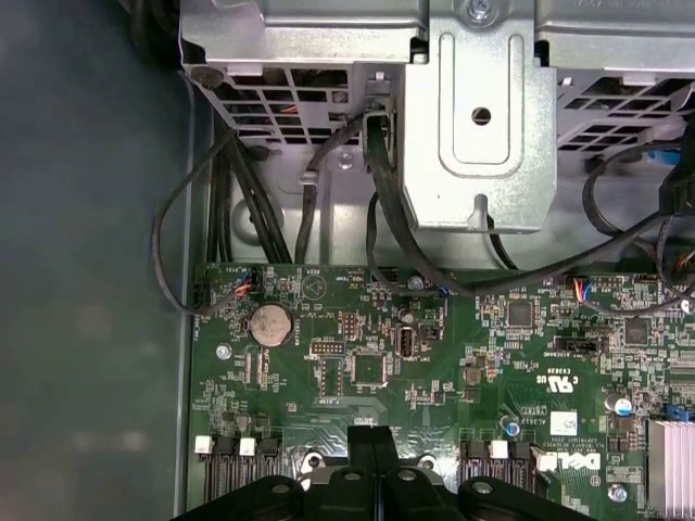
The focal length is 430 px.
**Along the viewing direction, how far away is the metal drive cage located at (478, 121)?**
approx. 13.6 centimetres

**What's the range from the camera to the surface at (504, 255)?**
approx. 21.6 centimetres

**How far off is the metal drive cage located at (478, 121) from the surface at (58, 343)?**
approx. 14.2 centimetres

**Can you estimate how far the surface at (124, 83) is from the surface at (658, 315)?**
approx. 25.8 centimetres

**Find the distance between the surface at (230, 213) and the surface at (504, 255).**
approx. 14.5 centimetres

